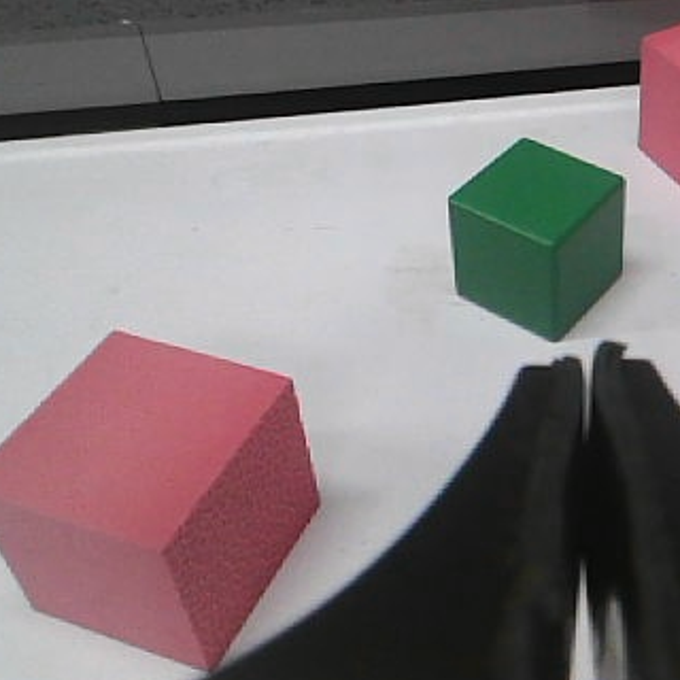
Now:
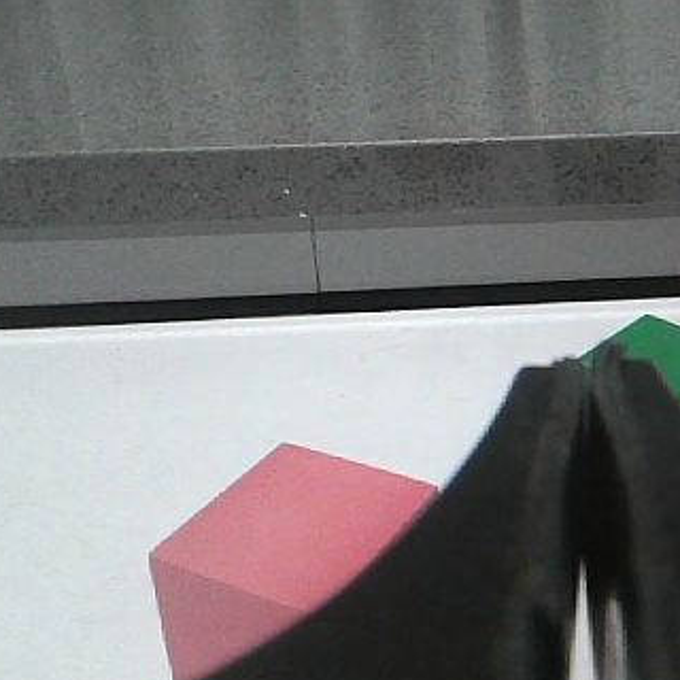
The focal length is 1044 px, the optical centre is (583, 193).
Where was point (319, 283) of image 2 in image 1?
[158, 92]
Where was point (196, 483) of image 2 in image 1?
[36, 345]
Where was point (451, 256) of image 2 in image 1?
[307, 58]
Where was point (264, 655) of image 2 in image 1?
on the gripper
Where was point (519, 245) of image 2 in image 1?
[383, 43]
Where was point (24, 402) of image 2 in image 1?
out of view
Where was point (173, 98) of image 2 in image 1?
out of view
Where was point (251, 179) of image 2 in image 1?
out of view
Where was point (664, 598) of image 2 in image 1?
on the gripper
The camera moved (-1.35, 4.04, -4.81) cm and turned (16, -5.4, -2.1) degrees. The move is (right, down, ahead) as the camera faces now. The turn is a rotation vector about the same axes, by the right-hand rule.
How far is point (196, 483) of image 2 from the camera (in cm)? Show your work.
Match in image 1: (36, 345)
Lens distortion: small
Corrected for the turn = (36, 345) rotated by (-16, 5.4, 2.1) degrees = (108, 629)
Shift in y = 629 - 483 = 146 px
Pixels from centre = 629 - 193 = 436 px
Depth = (focal length · move down - pixels from centre · move ahead) / shift = (1044 · 4.04 - 436 · (-4.81)) / 146 = (4217.76 - (-2097.16)) / 146 = 6314.92 / 146 = 43.3 cm
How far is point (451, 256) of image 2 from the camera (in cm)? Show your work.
Match in image 1: (307, 58)
Lens distortion: small
Corrected for the turn = (307, 58) rotated by (-16, 5.4, 2.1) degrees = (410, 343)
Shift in y = 343 - 256 = 87 px
Pixels from centre = 343 - 193 = 150 px
Depth = (focal length · move down - pixels from centre · move ahead) / shift = (1044 · 4.04 - 150 · (-4.81)) / 87 = (4217.76 - (-721.5)) / 87 = 4939.26 / 87 = 56.8 cm
